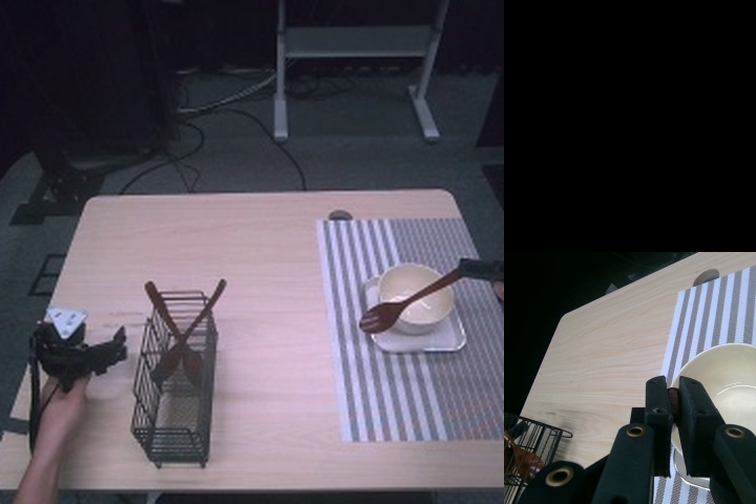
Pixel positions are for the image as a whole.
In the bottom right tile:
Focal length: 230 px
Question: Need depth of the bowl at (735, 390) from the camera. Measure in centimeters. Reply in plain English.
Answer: The depth of the bowl at (735, 390) is 24.8 cm.

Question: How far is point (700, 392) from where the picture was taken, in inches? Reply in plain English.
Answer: In this image, the depth of point (700, 392) is roughly 3.6 in.

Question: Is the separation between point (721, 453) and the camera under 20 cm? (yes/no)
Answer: Yes

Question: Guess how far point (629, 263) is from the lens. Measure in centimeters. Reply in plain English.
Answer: Measured from the camera, point (629, 263) is 172.6 cm away.

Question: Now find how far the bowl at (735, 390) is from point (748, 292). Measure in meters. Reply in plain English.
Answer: The actual distance between point (748, 292) and the bowl at (735, 390) is close to 0.158 m.

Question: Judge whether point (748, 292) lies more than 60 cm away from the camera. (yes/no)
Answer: No

